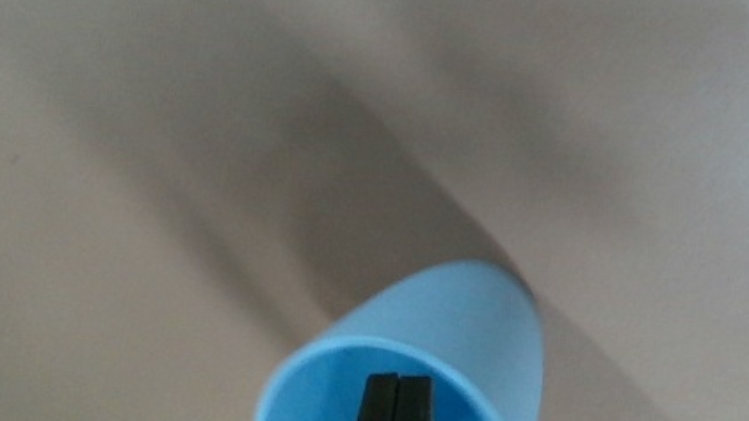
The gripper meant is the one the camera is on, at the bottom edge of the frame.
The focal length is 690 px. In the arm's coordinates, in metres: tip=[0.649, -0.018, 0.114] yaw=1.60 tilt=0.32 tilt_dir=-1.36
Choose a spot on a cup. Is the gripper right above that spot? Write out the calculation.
Cup: at (459, 322)
Spot straight below the gripper: (470, 313)
Error right in the image ≈ 0.001 m
Error up in the image ≈ 0.004 m
Image right, in the arm's axes = (cos(yaw), sin(yaw)) = (cos(1.60), sin(1.60)) = (-0.029, 1.000)
Image up, in the arm's axes = (-sin(yaw), cos(yaw)) = (-1.000, -0.029)
Move = error right * image right + error up * image up = 0.001 * (-0.029, 1.000) + 0.004 * (-1.000, -0.029) = (-0.004, 0.001) m
Goal = tip + move = (0.649, -0.018) + (-0.004, 0.001) = (0.645, -0.017) m
Length of the move = sqrt((-0.004)^2 + 0.001^2) = 0.004 m
Lined up (within 0.02 m)? 0.004 < 0.02, so yes
